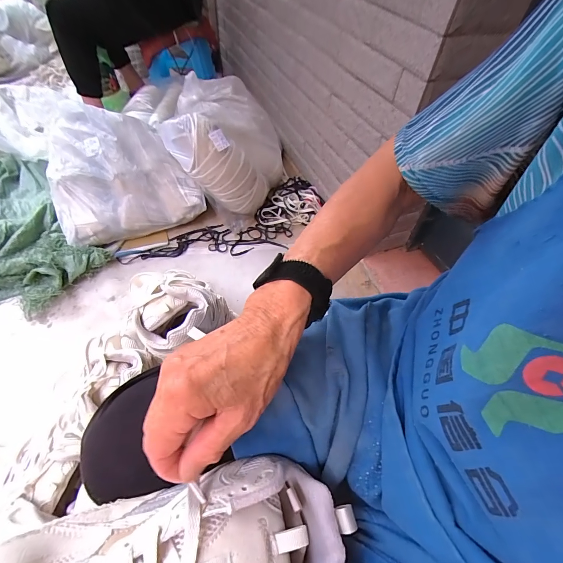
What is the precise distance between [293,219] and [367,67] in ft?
1.561

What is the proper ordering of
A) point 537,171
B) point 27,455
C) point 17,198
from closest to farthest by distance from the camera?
point 537,171
point 27,455
point 17,198

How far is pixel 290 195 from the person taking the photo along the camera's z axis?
1081 mm

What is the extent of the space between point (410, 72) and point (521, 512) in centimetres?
66.6

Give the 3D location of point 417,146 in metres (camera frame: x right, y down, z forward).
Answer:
(0.113, -0.112, 0.255)

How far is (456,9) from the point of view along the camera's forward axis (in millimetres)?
470

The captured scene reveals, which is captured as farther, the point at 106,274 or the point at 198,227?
the point at 198,227

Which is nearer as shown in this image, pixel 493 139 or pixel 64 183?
pixel 493 139

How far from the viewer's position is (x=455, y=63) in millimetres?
534

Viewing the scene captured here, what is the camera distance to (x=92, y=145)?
88.1 centimetres

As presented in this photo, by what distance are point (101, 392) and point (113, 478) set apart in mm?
299

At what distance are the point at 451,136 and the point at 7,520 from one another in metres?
0.675

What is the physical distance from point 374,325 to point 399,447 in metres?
0.117

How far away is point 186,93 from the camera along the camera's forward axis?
95.3cm

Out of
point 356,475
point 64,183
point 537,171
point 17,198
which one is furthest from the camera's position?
point 17,198

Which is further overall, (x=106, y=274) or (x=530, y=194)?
(x=106, y=274)

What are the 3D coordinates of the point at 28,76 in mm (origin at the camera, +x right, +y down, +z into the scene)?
(-1402, -1135, 1697)

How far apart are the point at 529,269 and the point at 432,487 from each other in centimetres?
16.8

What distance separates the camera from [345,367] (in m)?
0.288

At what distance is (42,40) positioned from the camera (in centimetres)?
182.7

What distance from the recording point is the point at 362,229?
0.262 metres

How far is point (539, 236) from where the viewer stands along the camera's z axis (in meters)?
0.182

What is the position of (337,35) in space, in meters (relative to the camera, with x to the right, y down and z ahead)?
(0.134, -0.593, 0.740)
